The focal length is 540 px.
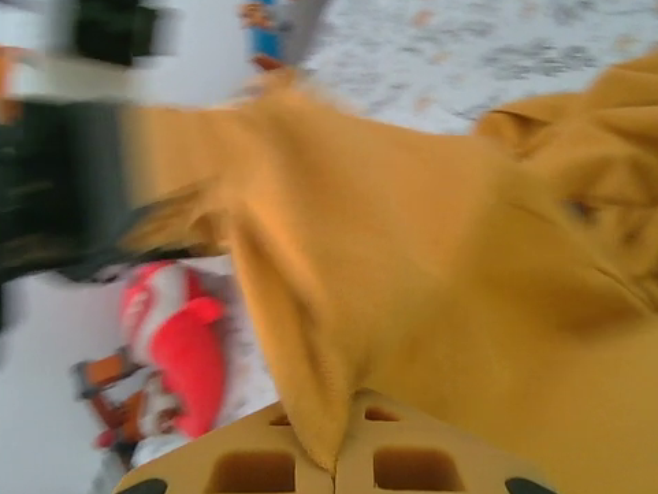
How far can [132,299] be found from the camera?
2.003 feet

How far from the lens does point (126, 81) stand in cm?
24.0

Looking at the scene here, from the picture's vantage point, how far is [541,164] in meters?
0.33

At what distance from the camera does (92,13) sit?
0.724 feet

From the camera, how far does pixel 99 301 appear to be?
2.251ft

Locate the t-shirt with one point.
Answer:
(508, 292)

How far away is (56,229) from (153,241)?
4.2 centimetres

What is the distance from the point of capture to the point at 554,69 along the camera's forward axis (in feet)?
1.30

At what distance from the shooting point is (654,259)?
0.27 meters

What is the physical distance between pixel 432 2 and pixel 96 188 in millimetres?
444

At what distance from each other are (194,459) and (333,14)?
2.237 ft

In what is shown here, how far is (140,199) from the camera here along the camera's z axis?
180 mm

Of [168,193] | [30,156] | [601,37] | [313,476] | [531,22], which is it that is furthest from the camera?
[531,22]

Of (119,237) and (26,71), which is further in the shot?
(26,71)

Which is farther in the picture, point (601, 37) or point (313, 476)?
point (601, 37)

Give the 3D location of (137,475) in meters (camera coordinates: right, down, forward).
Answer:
(-0.023, 0.028, 0.067)

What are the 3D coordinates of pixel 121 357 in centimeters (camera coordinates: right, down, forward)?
(-27.6, 14.6, 72.0)

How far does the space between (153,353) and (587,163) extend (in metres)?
0.46
